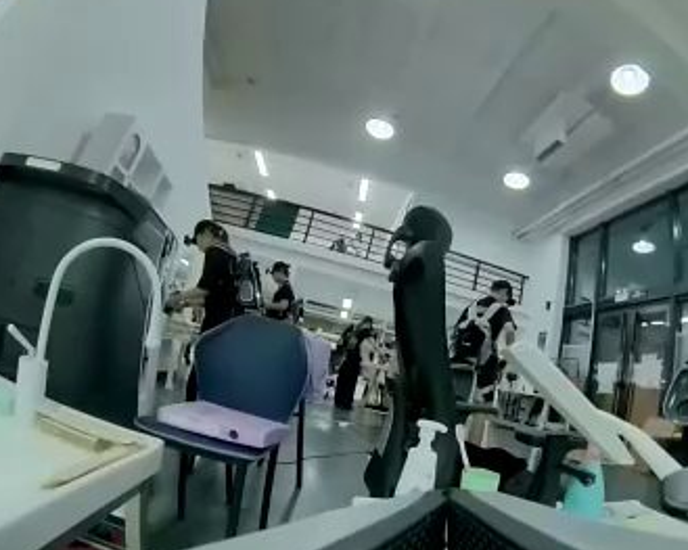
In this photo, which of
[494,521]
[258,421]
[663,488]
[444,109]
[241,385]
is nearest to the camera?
[494,521]

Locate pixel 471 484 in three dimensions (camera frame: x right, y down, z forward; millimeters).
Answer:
(183, 327, 394)

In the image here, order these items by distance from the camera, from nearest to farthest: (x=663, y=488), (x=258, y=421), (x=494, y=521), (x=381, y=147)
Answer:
1. (x=494, y=521)
2. (x=663, y=488)
3. (x=258, y=421)
4. (x=381, y=147)

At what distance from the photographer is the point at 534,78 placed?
3855mm

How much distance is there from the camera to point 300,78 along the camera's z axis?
527.8 cm

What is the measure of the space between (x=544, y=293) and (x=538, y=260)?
90.3cm

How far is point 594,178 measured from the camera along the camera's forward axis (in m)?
4.433

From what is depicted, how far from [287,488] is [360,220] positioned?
5.680 m

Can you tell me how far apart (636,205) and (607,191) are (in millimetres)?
594

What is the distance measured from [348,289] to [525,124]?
434.0 centimetres

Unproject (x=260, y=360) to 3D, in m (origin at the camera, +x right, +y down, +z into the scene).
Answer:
(-0.312, 0.301, 1.160)

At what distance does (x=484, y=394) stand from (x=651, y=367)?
136.74 inches

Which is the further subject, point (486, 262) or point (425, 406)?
point (486, 262)

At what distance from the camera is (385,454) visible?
0.684 m

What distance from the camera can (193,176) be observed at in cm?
350.6

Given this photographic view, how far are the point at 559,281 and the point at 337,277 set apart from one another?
4.484m

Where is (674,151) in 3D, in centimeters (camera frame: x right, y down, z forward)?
(468.1, -222.7, 305.2)

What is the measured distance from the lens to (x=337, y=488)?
1520mm

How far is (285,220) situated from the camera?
6446 mm

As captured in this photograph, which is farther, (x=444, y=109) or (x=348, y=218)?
(x=348, y=218)

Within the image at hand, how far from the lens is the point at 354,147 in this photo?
630.6 centimetres

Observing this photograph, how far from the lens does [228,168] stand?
6.544 metres

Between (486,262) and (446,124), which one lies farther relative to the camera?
(486,262)
